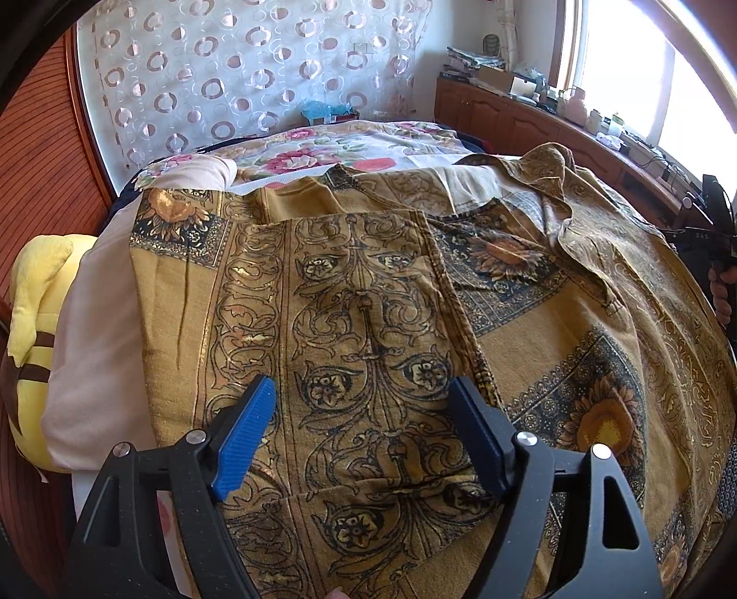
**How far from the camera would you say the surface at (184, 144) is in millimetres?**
1306 mm

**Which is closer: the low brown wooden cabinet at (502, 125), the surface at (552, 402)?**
the surface at (552, 402)

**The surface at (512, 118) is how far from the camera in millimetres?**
1131 mm

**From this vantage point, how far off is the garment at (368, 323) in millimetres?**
136 mm

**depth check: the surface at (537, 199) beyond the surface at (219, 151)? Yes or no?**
no

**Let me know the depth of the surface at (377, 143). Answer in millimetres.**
946 mm

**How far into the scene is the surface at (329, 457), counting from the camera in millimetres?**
99 mm

